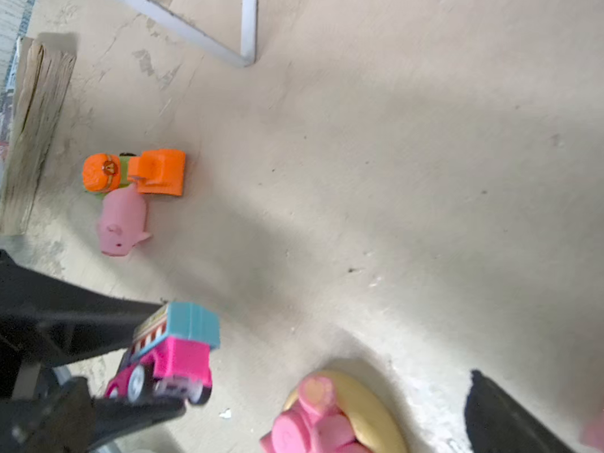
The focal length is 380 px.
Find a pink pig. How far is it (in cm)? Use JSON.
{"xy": [121, 224], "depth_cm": 26.8}
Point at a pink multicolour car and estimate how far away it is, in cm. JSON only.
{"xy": [167, 358], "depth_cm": 14.3}
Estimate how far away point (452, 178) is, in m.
0.160
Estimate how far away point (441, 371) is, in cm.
15.3
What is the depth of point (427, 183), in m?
0.167
